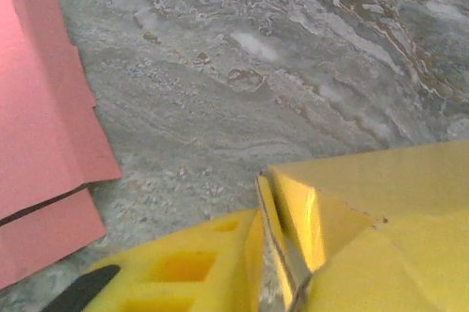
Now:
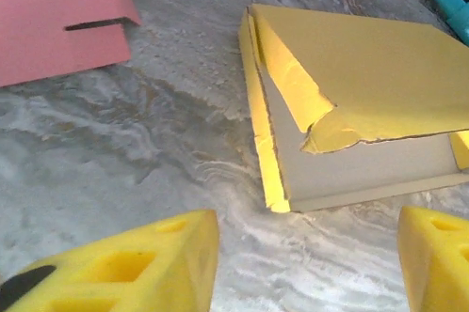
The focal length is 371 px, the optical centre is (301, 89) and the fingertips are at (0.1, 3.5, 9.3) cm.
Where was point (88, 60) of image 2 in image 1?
[37, 258]
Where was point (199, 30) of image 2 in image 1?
[203, 165]
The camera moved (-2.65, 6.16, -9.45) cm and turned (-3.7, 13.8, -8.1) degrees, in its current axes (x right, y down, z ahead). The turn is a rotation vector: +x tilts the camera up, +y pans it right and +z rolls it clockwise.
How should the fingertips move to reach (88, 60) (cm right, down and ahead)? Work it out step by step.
In image 1: (37, 258)
Lens distortion: small
Without the rotation = (37, 258) rotated by (3.7, -13.8, 8.1) degrees = (-145, 214)
Shift in x = -145 − 88 = -233 px
Pixels from centre = -145 − 301 = -446 px
Depth = (focal length × move right − pixels from centre × move ahead) / shift = (371 × (-2.65) − (-446) × (-9.45)) / (-233) = (-983.15 − 4214.7) / (-233) = -5197.85 / (-233) = 22.3 cm
Right of the camera ≈ -13.0 cm
Down from the camera ≈ -1.8 cm
From the fingertips = (right, down, depth) − fingertips = (-13.0, -1.8, 22.3) − (0.1, 3.5, 9.3) = (-13.1, -5.3, 13.0) cm
If I closed now, would that point be between the fingertips? no
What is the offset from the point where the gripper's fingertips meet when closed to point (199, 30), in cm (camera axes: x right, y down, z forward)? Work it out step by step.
In image 1: (203, 165)
Lens distortion: small
Without the rotation = (203, 165) rotated by (3.7, -13.8, 8.1) degrees = (91, 124)
Shift in x = 91 − 199 = -108 px
Pixels from centre = 91 − 301 = -210 px
Depth = (focal length × move right − pixels from centre × move ahead) / shift = (371 × (-2.65) − (-210) × (-9.45)) / (-108) = (-983.15 − 1984.5) / (-108) = -2967.65 / (-108) = 27.5 cm
Right of the camera = (x − centre x) × depth / focal length = (199 − 301) × 27.5 / 371 = -7.6 cm
Down from the camera = (y − centre y) × depth / focal length = (30 − 89) × 27.5 / 371 = -4.4 cm
From the fingertips = (right, down, depth) − fingertips = (-7.6, -4.4, 27.5) − (0.1, 3.5, 9.3) = (-7.7, -7.9, 18.2) cm
If I closed now, would that point be between the fingertips? no
